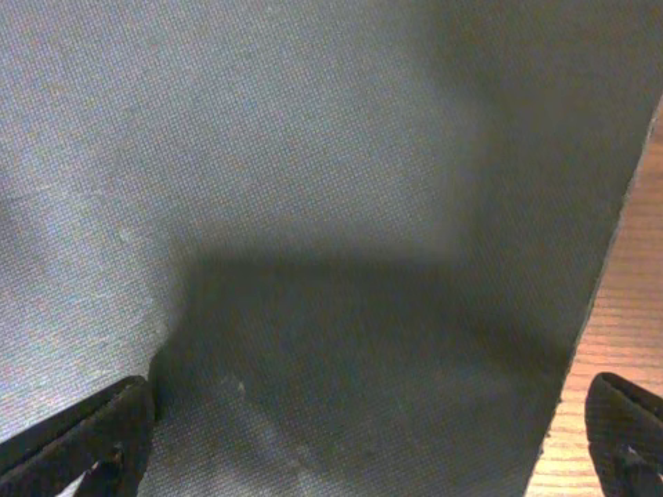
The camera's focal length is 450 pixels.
Euclidean distance point <82, 424> to point <39, 446> (centimetres): 0.8
point <651, 191> camera range (centimetres): 17.5
point <39, 446> distance from viewpoint (centimetres): 7.2
point <655, 182> depth estimate (centimetres): 17.5
distant one of point <82, 424>, point <613, 348>: point <613, 348>
extra camera distance point <43, 91> compared to point <605, 464> (centimetres): 3.4
